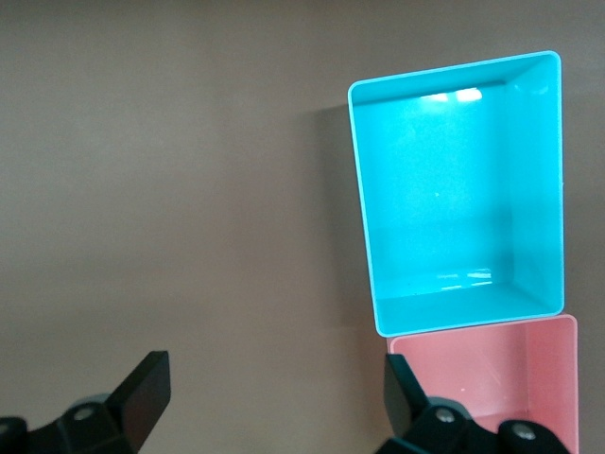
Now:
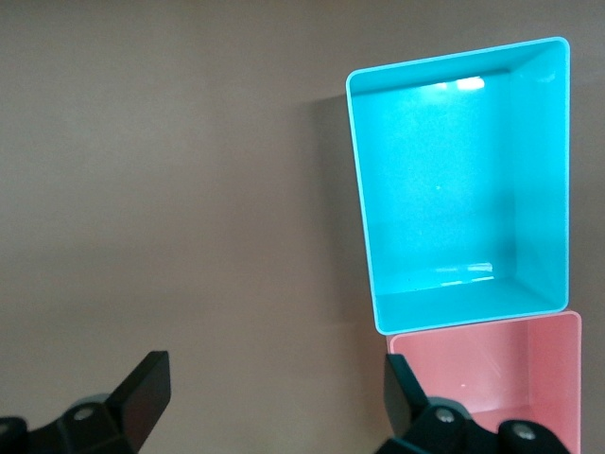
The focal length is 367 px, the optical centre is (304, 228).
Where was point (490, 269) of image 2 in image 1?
[488, 274]
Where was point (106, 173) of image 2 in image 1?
[115, 179]
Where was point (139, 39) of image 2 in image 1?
[150, 51]
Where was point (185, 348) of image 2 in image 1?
[190, 351]
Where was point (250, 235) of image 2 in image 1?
[254, 240]
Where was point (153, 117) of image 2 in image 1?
[162, 126]
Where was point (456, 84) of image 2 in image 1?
[454, 95]
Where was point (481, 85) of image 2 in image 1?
[478, 96]
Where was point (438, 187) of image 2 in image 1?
[437, 194]
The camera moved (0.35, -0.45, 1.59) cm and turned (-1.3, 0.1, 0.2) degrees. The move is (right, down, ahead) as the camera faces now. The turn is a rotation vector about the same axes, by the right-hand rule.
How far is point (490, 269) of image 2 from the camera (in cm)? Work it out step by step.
Match in image 1: (488, 274)
Lens distortion: small
Without the rotation = (488, 274) rotated by (1.3, -0.1, -0.2) degrees = (487, 265)
Parallax in y = 265 - 269 = -4 px, too small to triangulate
Depth ≈ 54.3 cm
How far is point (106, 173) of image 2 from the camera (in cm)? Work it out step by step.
Match in image 1: (115, 179)
Lens distortion: small
Without the rotation = (115, 179) rotated by (1.3, -0.1, -0.2) degrees = (113, 171)
Parallax in x = 113 - 106 = 7 px, too small to triangulate
Depth ≈ 52.2 cm
